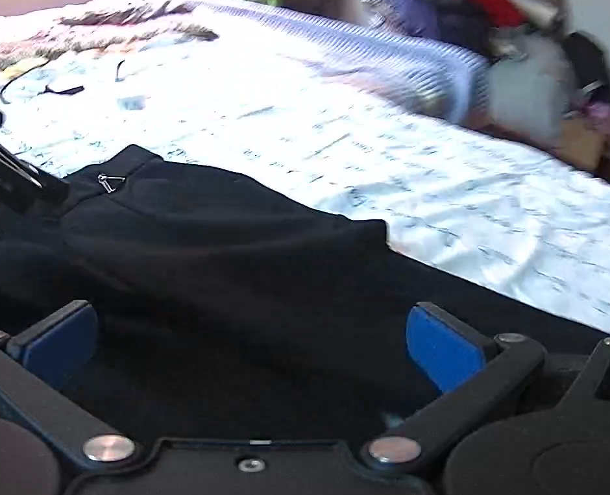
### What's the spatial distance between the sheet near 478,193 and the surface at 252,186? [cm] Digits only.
25.5

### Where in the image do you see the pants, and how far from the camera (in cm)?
186,244, 37.7 cm

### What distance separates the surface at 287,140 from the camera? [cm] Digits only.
58.0

